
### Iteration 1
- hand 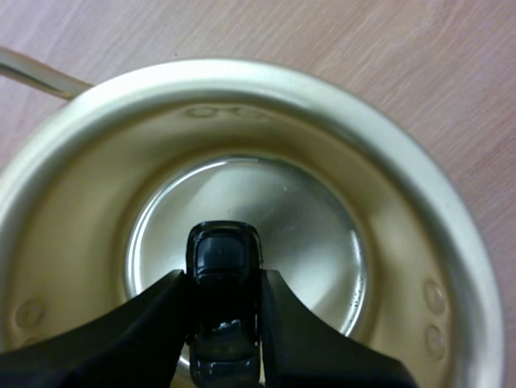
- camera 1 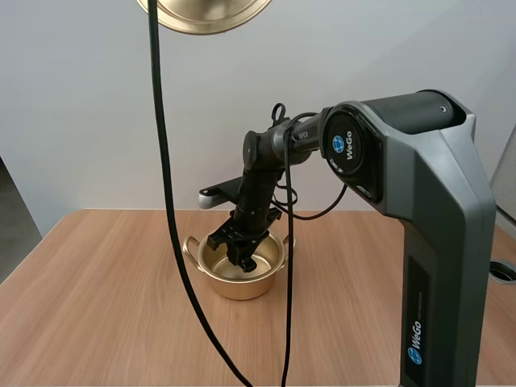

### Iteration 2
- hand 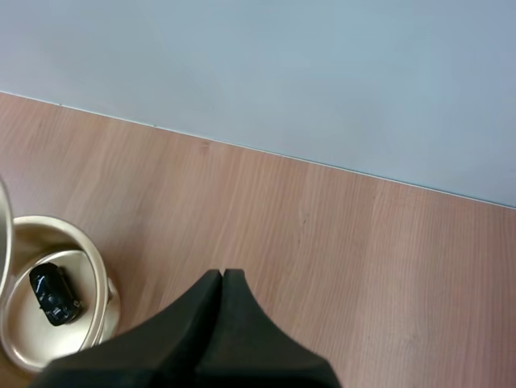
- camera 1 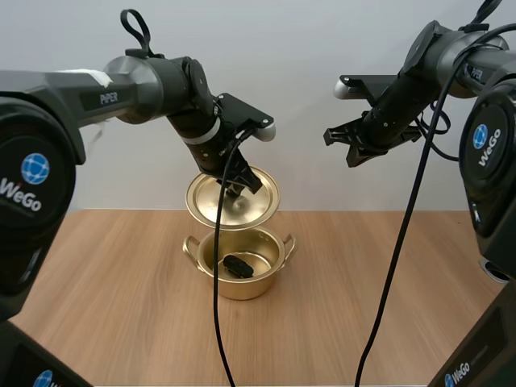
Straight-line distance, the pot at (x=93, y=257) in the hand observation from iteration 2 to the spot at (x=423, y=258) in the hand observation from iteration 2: 33cm.
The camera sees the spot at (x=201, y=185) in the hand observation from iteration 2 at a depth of 38cm.
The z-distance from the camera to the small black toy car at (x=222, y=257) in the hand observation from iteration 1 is 11cm.
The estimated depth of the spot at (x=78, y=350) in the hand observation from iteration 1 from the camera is 6cm.
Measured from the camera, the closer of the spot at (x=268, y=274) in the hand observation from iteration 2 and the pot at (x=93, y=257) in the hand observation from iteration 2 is the pot at (x=93, y=257) in the hand observation from iteration 2.
